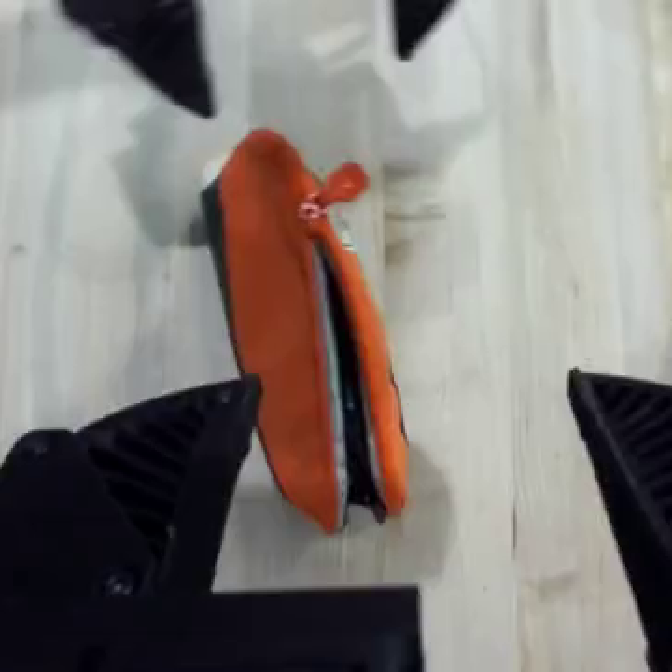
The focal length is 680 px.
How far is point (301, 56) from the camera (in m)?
0.474
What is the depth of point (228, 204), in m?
0.394
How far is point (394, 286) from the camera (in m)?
0.466
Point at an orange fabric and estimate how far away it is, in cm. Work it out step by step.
Position in the image: (266, 180)
Edge pixels: (280, 137), (338, 521)
Size in pixels = √((338 − 280)² + (521 − 137)²) = 388 px
Actual size ≈ 21.0 cm
Depth = focal length × actual size / size in pixels = 680 × 21.0 / 388 = 36.8 cm
